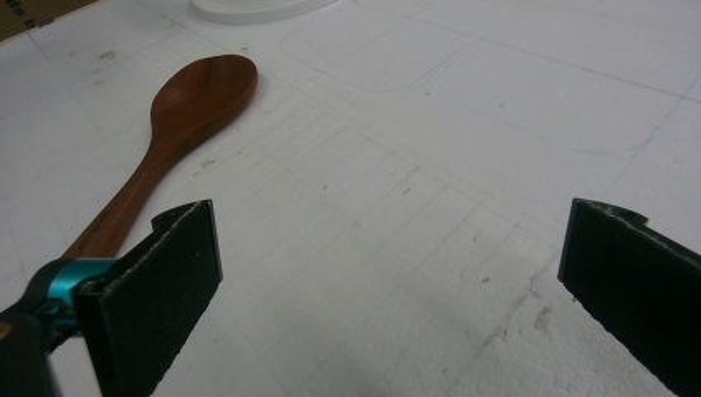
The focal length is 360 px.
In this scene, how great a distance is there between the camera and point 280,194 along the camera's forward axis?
7.90 inches

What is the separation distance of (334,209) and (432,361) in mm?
86

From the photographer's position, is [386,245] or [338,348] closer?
[338,348]

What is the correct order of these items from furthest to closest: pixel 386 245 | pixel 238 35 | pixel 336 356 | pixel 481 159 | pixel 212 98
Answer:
pixel 238 35 > pixel 212 98 > pixel 481 159 > pixel 386 245 > pixel 336 356

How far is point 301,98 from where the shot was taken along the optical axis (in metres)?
0.257

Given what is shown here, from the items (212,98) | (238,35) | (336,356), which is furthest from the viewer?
(238,35)

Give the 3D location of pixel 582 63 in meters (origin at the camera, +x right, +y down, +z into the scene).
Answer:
(0.152, -0.087, 0.233)

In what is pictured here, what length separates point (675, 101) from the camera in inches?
7.80

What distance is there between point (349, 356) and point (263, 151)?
0.137 meters

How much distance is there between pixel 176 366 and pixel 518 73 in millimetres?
254

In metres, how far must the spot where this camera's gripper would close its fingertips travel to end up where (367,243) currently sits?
0.061

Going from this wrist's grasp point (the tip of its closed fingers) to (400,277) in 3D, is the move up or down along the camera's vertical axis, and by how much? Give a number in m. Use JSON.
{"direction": "down", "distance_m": 0.028}

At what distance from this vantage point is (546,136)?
19.7cm

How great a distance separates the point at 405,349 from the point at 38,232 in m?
0.223

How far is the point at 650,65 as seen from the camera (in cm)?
22.1

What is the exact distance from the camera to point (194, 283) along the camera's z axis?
0.078 m

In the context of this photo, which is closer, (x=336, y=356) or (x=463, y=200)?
(x=336, y=356)

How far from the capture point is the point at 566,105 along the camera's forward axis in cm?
21.1

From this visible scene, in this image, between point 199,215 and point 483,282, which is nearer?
point 199,215

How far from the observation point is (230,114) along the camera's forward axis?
0.805 ft

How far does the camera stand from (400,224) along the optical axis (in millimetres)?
176

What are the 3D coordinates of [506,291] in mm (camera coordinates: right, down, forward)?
(64, 38, 146)

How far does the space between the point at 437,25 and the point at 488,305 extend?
238 mm

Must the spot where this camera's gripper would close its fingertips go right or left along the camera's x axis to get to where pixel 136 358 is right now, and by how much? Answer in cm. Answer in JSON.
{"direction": "left", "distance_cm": 4.5}

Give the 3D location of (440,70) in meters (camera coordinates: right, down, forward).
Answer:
(0.064, -0.090, 0.252)

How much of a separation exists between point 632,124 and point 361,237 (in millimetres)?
159

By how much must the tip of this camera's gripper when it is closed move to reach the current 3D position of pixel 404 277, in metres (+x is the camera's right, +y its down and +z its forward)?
(0.015, 0.028, 0.045)
